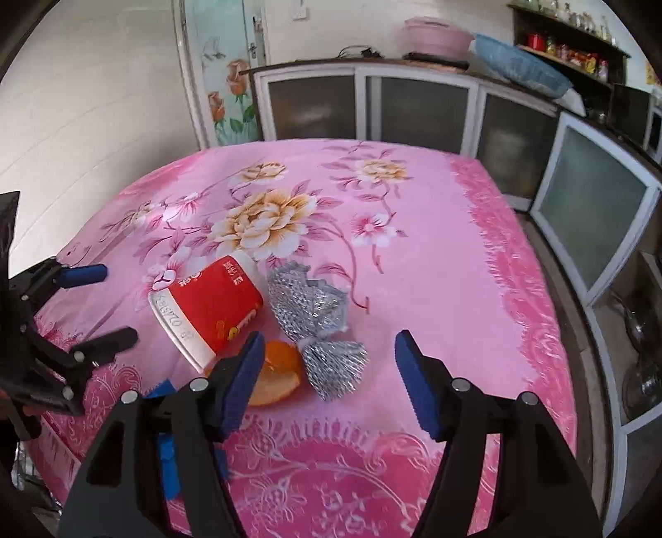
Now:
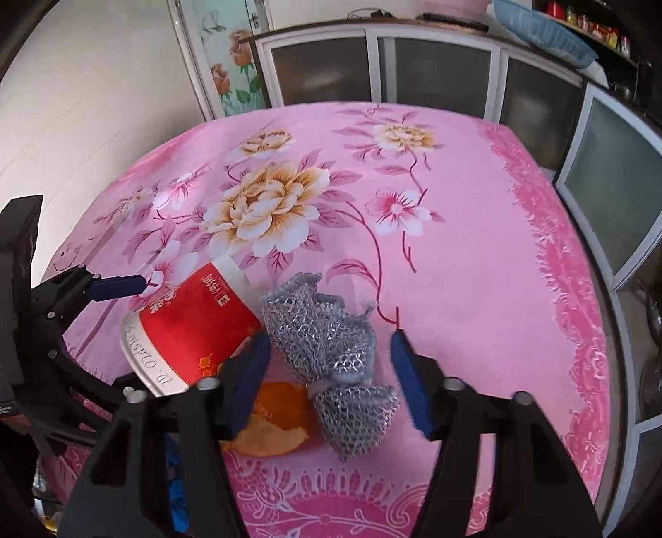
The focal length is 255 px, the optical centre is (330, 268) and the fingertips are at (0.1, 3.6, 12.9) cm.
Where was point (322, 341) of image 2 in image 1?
[311, 307]
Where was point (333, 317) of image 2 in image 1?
[319, 289]
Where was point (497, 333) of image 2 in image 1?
[449, 317]
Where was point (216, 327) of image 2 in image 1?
[230, 299]
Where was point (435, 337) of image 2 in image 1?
[397, 318]
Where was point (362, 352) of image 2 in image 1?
[339, 314]
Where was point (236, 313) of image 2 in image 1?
[246, 290]
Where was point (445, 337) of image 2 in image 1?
[406, 318]
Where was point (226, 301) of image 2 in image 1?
[240, 281]
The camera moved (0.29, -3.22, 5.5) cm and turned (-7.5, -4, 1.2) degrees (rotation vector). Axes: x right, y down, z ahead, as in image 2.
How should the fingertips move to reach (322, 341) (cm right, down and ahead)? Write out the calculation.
Match in image 1: (311, 307)
Lens distortion: small
Corrected for the turn = (311, 307) rotated by (7.5, 4, -1.2) degrees = (329, 273)
Disparity in y = 273 − 341 = -68 px
Pixels from centre = 273 − 268 = 5 px
Depth = (focal length × move down − pixels from centre × move ahead) ÷ disparity = (255 × (-3.22) − 5 × 5.5) ÷ (-68) = (-821.1 − 27.5) ÷ (-68) = -848.6 ÷ (-68) = 12.5 cm
Right of the camera = (x − centre x) × depth ÷ focal length = (322 − 330) × 12.5 ÷ 255 = -0.4 cm
Down from the camera = (y − centre y) × depth ÷ focal length = (341 − 268) × 12.5 ÷ 255 = 3.6 cm
Offset = (right, down, depth) − fingertips = (-0.4, 3.6, 12.5) − (0.1, 3.6, 12.9) = (-0.5, 0.0, -0.4) cm
Would closing now pinch that exact spot? yes
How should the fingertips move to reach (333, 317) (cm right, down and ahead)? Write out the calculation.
Match in image 1: (319, 289)
Lens distortion: small
Corrected for the turn = (319, 289) rotated by (7.5, 4, -1.2) degrees = (337, 256)
Disparity in y = 256 − 317 = -61 px
Pixels from centre = 256 − 268 = -12 px
Depth = (focal length × move down − pixels from centre × move ahead) ÷ disparity = (255 × (-3.22) − (-12) × 5.5) ÷ (-61) = (-821.1 − (-66)) ÷ (-61) = -755.1 ÷ (-61) = 12.4 cm
Right of the camera = (x − centre x) × depth ÷ focal length = (333 − 330) × 12.4 ÷ 255 = 0.1 cm
Down from the camera = (y − centre y) × depth ÷ focal length = (317 − 268) × 12.4 ÷ 255 = 2.4 cm
Offset = (right, down, depth) − fingertips = (0.1, 2.4, 12.4) − (0.1, 3.6, 12.9) = (0.0, -1.2, -0.5) cm
Would closing now pinch that exact spot? maybe
